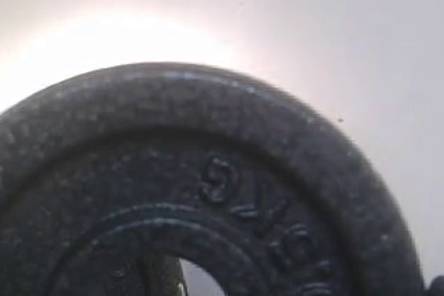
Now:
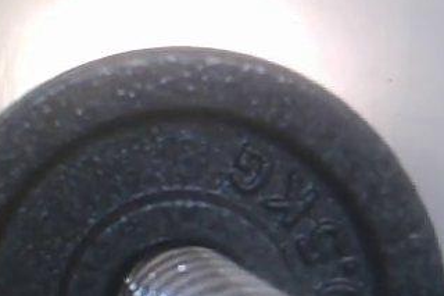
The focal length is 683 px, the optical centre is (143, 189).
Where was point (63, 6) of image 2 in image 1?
[21, 57]
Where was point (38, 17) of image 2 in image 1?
out of view
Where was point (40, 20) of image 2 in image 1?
[1, 67]
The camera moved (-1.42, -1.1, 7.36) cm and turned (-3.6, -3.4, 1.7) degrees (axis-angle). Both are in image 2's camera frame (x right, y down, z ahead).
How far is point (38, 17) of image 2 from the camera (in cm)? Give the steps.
Match in image 1: out of view, so can't triangulate
Depth ≈ 61.0 cm
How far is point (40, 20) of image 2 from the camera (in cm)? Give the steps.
Match in image 1: (1, 67)
Lens distortion: small
With the camera's turn undone = (1, 67) rotated by (3.6, 3.4, -1.7) degrees = (37, 27)
Shift in y = 27 - 20 = 7 px, too small to triangulate
Depth ≈ 60.4 cm
